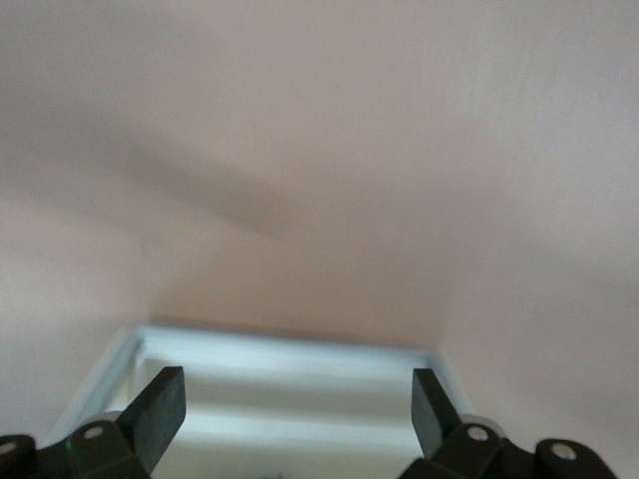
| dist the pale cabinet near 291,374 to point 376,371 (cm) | 7.7 |
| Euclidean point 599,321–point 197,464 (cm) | 37.3 |
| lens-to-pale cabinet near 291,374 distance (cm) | 34.4 |
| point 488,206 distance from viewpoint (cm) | 30.2 |
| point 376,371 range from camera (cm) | 34.8 |
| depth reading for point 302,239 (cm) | 30.9 |
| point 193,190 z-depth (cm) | 28.9 |
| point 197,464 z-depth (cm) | 30.1 |
